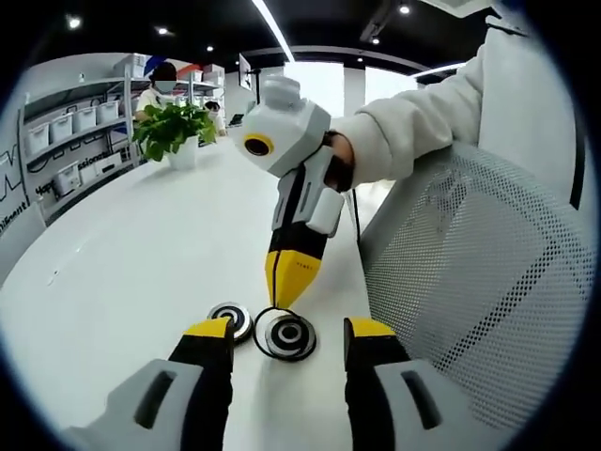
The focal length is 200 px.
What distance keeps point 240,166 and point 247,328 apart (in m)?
0.599

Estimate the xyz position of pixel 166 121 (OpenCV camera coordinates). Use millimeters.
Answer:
(-479, -397, 541)

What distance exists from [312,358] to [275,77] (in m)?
0.242

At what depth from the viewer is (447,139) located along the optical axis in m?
0.172

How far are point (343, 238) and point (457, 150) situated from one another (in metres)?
0.209

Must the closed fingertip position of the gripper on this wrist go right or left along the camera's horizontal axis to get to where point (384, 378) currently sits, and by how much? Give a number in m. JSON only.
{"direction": "right", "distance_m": 0.027}

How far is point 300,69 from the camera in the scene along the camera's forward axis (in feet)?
13.560

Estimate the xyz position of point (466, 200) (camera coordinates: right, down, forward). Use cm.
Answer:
(17.5, -2.9, 14.8)

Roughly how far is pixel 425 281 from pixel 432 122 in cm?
18.4

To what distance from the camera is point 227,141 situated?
1316 mm

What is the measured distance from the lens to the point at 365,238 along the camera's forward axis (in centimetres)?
28.9

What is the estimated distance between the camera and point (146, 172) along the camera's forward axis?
0.745 meters

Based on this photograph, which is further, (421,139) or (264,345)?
(421,139)

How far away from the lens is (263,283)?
22.2cm

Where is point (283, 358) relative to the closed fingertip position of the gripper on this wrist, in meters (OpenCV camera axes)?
(-0.014, 0.047, 0.023)

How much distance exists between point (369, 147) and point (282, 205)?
0.359 feet

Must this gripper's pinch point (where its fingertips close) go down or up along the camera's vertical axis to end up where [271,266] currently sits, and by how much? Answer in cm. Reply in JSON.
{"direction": "up", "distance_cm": 2.8}

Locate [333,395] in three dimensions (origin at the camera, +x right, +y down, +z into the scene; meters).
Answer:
(0.030, 0.132, 0.115)

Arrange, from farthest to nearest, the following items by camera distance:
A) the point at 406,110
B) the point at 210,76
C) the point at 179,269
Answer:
1. the point at 210,76
2. the point at 179,269
3. the point at 406,110

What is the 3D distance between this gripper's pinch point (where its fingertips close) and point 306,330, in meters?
0.045

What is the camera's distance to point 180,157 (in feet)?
2.182

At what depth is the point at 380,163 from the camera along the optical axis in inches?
7.74

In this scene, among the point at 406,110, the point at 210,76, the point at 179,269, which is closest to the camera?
the point at 406,110

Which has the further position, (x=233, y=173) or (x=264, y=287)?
(x=233, y=173)

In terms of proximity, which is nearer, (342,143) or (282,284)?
(282,284)

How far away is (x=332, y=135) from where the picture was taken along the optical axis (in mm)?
174

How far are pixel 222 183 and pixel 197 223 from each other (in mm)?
209
